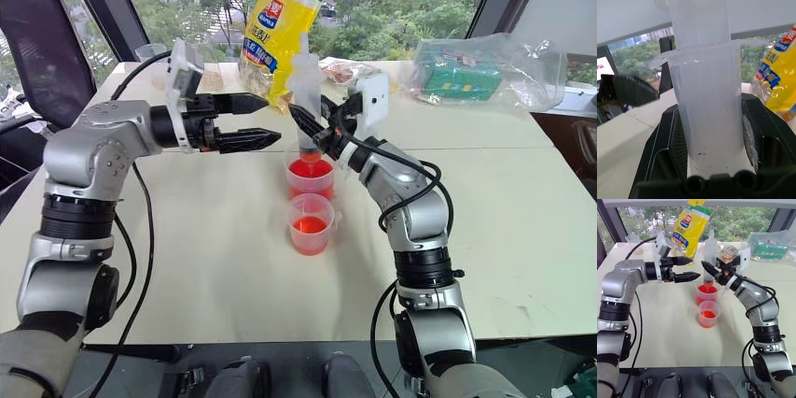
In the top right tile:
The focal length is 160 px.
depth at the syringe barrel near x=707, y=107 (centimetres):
7.6
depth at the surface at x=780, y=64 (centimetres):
33.3
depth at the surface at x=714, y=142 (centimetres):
8.1
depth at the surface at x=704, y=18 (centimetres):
7.2
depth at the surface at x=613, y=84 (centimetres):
14.5
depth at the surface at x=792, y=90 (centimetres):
31.4
